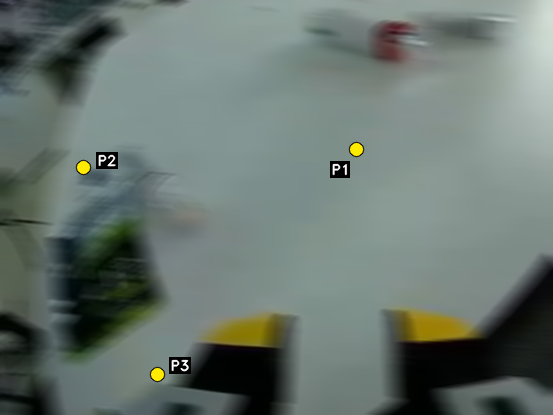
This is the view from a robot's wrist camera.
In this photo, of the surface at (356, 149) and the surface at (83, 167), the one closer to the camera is the surface at (356, 149).
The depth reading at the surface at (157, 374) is 17.3 centimeters.
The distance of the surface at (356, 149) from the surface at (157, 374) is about 21.7 centimeters.
